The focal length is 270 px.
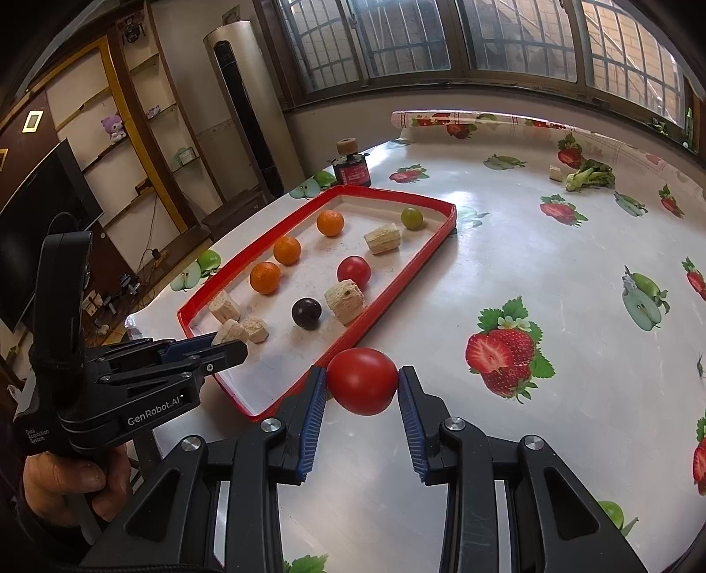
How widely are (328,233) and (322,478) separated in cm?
27.5

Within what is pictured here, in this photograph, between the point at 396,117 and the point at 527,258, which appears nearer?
the point at 527,258

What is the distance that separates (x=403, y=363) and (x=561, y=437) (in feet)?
0.45

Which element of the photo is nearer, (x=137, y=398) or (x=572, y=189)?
(x=137, y=398)

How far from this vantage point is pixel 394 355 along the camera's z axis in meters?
0.21

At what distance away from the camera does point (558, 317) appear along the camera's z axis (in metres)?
0.19

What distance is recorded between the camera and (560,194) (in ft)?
1.04

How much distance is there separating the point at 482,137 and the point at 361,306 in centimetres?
53.1

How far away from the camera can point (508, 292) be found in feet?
0.73

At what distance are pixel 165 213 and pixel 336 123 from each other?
1418mm

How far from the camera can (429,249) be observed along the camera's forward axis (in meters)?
0.26

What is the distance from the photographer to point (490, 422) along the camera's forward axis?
0.16 metres

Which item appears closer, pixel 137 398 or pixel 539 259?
pixel 137 398

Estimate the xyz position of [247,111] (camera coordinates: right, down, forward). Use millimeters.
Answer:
(-763, -1306, 1389)

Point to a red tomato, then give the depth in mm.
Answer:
(363, 381), 110 mm

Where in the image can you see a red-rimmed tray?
[399,271]

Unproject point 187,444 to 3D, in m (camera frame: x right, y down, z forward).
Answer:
(-0.050, 0.040, 0.059)

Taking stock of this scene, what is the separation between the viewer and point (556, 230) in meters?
0.26

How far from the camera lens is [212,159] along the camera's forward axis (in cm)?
166.2
